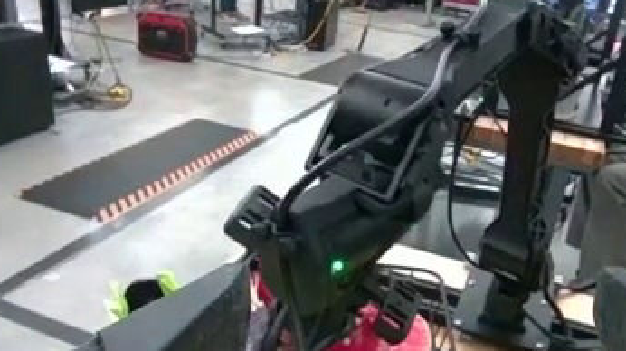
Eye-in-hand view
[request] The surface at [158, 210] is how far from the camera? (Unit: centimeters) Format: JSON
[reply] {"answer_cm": 286.4}
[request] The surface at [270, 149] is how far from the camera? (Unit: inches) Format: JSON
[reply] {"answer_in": 146.0}
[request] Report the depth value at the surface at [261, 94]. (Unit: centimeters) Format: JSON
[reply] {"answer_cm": 472.4}
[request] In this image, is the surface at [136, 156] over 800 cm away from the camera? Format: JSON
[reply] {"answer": false}
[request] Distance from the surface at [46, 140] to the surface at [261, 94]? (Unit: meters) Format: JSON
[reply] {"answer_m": 1.673}
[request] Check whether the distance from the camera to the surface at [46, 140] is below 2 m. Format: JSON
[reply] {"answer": false}
